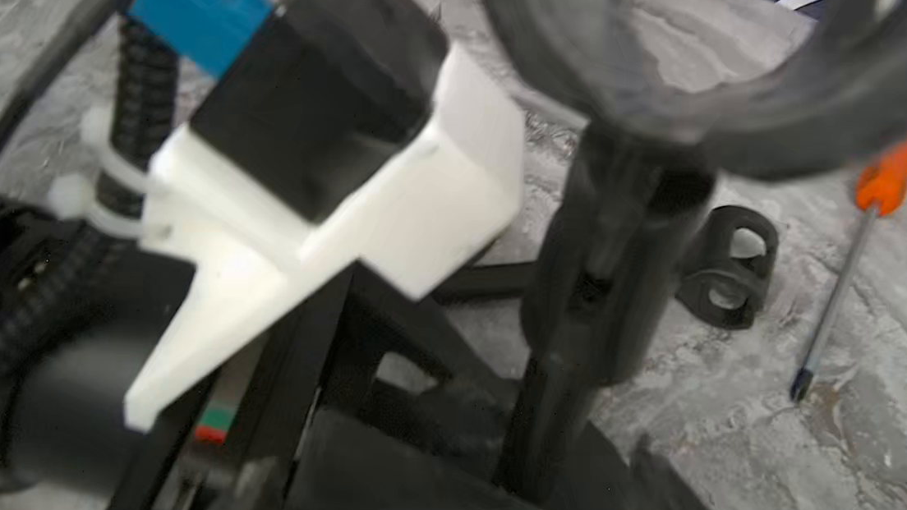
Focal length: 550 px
Is the black clip closer to the left or right edge of the photo? Answer: right
Where, left or right, would the black clip be in a top-bottom flipped copy of the picture? Answer: right
